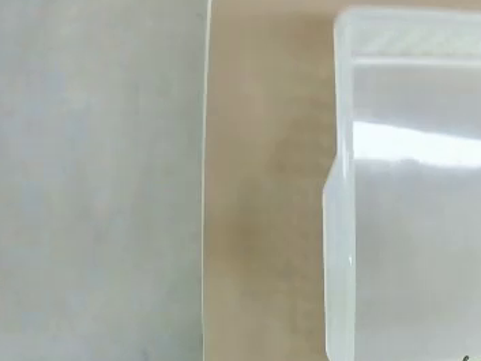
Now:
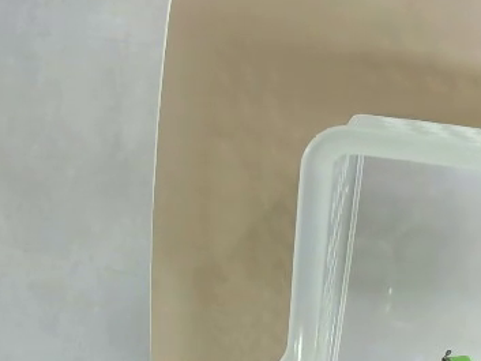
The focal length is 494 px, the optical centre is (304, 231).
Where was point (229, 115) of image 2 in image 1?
[264, 66]
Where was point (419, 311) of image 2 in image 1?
[413, 198]
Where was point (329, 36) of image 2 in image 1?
[326, 9]
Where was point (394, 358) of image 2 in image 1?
[402, 243]
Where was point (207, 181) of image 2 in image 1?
[250, 116]
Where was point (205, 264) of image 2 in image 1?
[250, 183]
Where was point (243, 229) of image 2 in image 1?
[278, 149]
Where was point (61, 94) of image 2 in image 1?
[30, 170]
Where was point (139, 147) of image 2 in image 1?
[110, 214]
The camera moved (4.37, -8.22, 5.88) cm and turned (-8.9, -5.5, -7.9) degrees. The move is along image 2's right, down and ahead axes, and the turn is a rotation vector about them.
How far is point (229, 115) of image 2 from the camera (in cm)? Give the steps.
Same point in image 1: (264, 66)
Lens distortion: too large to triangulate
Estimated depth ≈ 17.4 cm
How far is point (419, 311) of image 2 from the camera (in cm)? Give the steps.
Same point in image 1: (413, 198)
Lens distortion: small
Corrected for the turn = (413, 198) rotated by (8.9, 5.5, 7.9) degrees = (476, 137)
Disparity in y = 137 − 311 = -174 px
Pixels from centre = 137 − 231 = -94 px
Depth = (focal length × move down − pixels from centre × move ahead) / disparity = (494 × (-8.22) − (-94) × 5.88) / (-174) = (-4060.68 − (-552.72)) / (-174) = -3507.96 / (-174) = 20.2 cm
